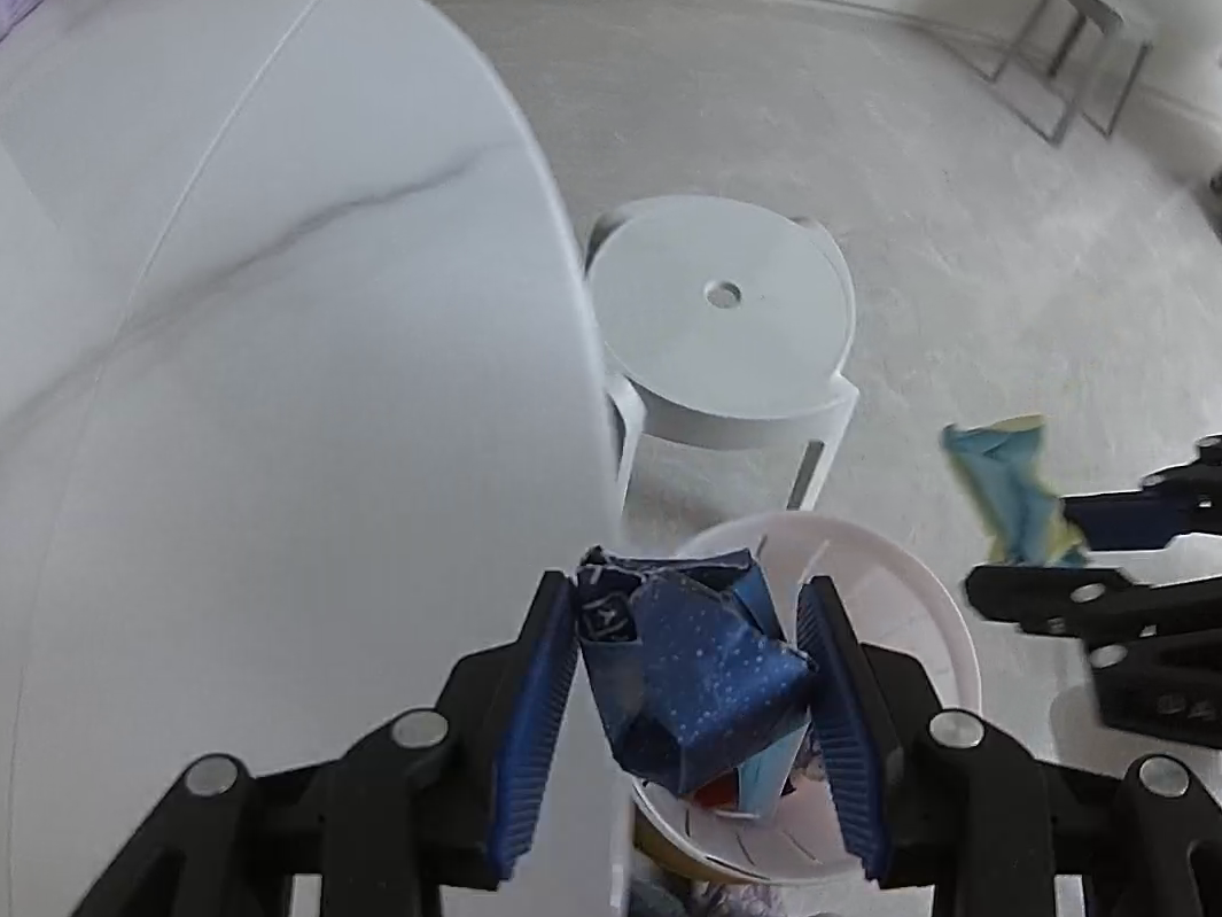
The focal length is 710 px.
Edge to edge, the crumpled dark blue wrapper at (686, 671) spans 3.4 cm.
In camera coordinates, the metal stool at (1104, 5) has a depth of 121.6 cm.
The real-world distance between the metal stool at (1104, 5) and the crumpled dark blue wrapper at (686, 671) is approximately 181.9 cm.
